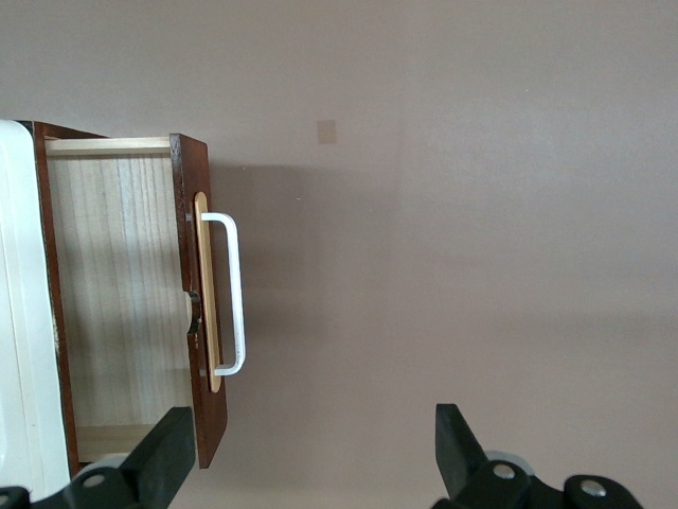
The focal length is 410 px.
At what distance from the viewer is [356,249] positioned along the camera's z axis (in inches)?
22.08

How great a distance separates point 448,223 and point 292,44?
0.30 meters

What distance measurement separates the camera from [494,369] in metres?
0.59

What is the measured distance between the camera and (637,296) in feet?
1.87

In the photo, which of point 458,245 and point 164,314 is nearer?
point 164,314

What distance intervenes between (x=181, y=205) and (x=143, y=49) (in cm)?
28.9

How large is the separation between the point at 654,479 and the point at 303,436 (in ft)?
1.75

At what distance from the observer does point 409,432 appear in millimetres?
611

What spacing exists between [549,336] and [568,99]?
0.32 m

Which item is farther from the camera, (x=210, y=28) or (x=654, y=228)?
(x=654, y=228)

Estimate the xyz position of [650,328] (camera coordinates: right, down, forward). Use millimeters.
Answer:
(437, 96, 577)

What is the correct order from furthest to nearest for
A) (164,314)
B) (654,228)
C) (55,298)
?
1. (654,228)
2. (164,314)
3. (55,298)

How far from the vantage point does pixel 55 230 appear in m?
0.39

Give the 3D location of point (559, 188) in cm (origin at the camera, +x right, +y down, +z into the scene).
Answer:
(28.9, -9.5, 54.3)

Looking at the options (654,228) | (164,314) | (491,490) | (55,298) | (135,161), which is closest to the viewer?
(491,490)

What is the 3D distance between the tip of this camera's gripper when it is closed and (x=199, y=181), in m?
0.30

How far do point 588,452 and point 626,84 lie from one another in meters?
0.52

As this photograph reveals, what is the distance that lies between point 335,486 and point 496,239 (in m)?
0.44

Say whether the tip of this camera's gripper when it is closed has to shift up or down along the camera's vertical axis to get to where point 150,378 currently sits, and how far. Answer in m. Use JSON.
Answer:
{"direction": "down", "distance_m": 0.075}

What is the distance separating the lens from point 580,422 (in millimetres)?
605

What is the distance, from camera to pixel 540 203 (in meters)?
0.55

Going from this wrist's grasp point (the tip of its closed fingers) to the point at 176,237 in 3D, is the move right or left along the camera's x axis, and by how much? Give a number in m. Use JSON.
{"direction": "left", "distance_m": 0.153}

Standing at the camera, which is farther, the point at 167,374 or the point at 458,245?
the point at 458,245

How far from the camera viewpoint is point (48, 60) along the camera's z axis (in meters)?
0.52

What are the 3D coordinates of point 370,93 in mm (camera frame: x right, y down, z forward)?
(36, -212, 524)

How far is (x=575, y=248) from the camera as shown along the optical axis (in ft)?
1.83

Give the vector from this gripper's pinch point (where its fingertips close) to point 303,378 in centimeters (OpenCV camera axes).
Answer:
(-4.4, 11.9, 43.3)
